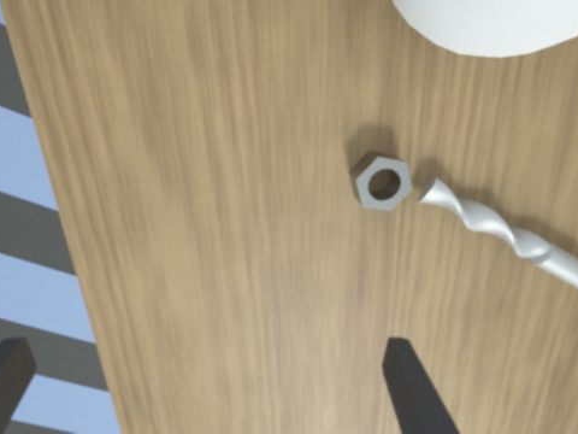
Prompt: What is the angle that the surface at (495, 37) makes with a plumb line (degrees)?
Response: approx. 27°

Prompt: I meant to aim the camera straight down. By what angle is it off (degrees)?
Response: approx. 25°

